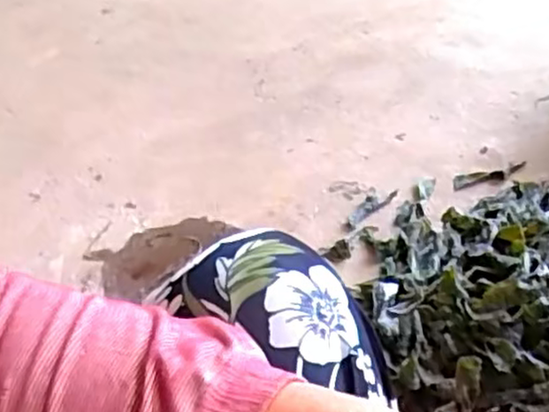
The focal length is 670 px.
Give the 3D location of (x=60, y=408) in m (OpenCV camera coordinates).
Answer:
(-0.075, 0.072, 0.256)

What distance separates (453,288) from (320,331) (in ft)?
1.555

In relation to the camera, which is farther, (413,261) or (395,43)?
(395,43)

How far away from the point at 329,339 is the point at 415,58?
39.13 inches

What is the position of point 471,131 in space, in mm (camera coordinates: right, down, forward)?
(322, -122, 1064)

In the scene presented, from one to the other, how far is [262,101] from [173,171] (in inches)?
9.43

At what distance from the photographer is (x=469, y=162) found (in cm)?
100.7

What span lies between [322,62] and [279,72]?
0.280ft

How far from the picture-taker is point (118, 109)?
1.274m

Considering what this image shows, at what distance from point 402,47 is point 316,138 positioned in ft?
0.954

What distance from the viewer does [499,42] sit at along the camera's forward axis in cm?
129.9

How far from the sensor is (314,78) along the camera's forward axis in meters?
1.237

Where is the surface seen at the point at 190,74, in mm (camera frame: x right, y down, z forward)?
(-160, -256, 1318)

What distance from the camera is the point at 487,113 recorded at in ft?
3.568

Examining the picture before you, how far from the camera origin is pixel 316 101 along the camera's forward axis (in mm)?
1176

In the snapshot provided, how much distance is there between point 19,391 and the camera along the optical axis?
0.858ft

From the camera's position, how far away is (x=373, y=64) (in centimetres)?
124.6

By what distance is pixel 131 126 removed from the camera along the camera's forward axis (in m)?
1.222

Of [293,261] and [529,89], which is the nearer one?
[293,261]

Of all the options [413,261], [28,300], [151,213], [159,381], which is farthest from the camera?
[151,213]

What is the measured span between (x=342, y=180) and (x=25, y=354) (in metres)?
0.795

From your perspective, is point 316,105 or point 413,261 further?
point 316,105

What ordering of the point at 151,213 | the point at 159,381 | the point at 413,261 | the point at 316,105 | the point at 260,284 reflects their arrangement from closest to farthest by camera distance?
1. the point at 159,381
2. the point at 260,284
3. the point at 413,261
4. the point at 151,213
5. the point at 316,105
